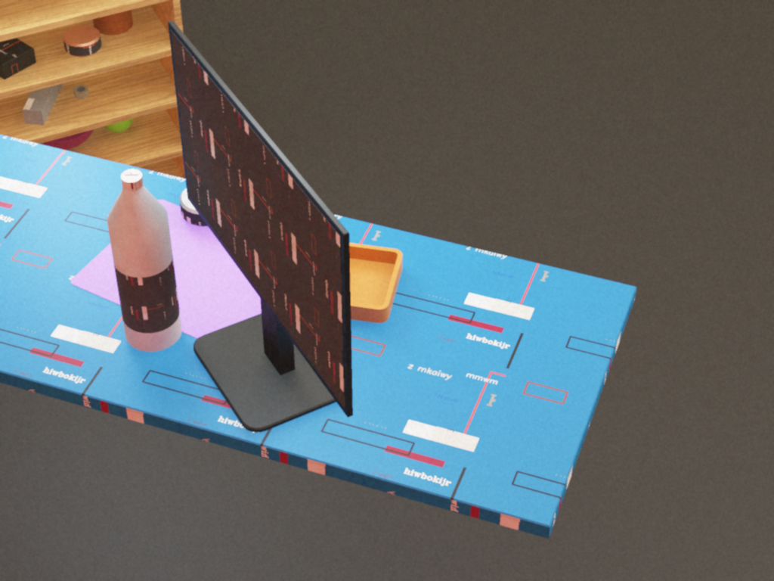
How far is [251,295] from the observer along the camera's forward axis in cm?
247.4

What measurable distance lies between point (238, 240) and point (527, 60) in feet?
7.28

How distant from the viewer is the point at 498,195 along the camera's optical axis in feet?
12.72

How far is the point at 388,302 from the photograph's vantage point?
7.940 ft

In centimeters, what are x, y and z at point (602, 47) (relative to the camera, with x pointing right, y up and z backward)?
(60.7, 68.3, -435.5)

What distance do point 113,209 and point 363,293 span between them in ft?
1.47

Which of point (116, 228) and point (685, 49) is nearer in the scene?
point (116, 228)

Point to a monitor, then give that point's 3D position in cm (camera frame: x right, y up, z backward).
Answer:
(269,254), at (-16.3, 5.0, -214.3)

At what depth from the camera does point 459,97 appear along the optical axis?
4179 millimetres

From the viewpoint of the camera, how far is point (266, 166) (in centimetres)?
202.6

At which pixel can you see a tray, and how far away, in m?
(373, 281), 2.495 m

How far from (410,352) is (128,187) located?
1.658 ft

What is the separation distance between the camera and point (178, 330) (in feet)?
7.85

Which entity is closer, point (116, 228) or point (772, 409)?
point (116, 228)

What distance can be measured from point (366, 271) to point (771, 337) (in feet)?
4.45

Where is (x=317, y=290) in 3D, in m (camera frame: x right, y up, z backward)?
(-0.091, 0.000, -2.015)

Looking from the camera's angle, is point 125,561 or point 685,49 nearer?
point 125,561

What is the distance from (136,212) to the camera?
221.4 cm

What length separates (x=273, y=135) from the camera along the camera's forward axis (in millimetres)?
4055
